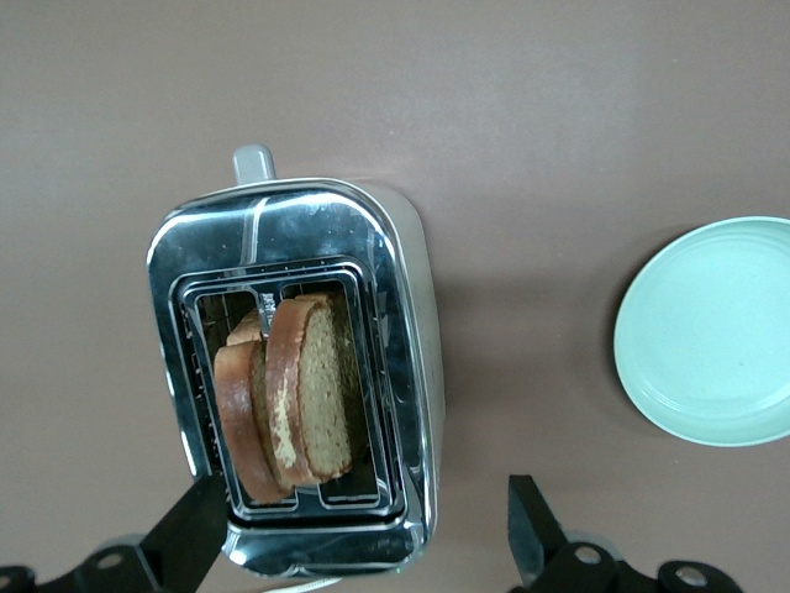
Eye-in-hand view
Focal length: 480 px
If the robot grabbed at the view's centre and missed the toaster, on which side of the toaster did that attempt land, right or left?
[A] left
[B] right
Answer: B
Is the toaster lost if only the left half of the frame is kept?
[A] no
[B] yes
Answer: A
